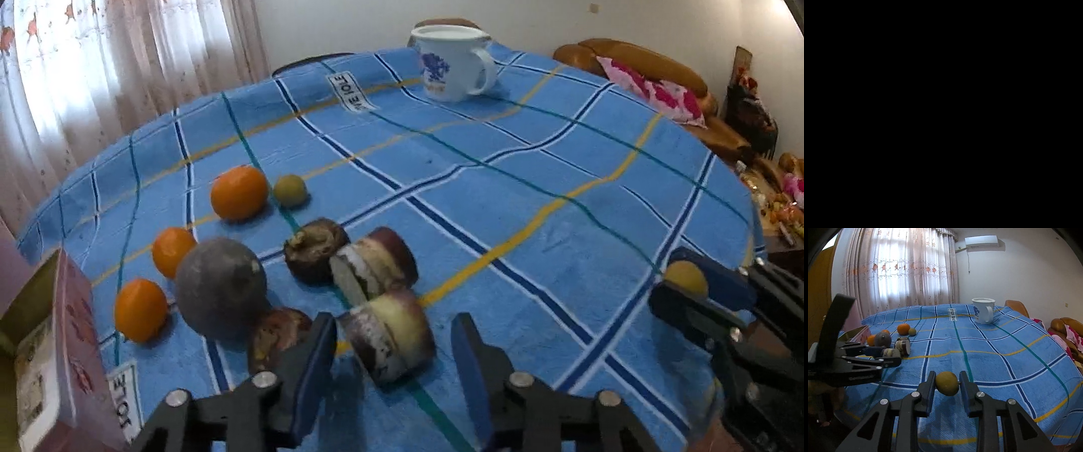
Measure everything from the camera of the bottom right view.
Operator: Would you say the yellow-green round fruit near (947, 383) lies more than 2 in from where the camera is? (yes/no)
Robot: yes
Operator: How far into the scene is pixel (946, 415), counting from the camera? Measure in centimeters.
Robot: 10.6 cm
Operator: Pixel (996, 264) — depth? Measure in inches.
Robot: 64.6 in
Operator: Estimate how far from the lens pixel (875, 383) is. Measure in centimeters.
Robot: 14.7 cm
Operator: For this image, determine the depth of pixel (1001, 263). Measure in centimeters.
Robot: 157.2 cm
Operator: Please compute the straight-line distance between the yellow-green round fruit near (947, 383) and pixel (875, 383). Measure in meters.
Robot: 0.138 m
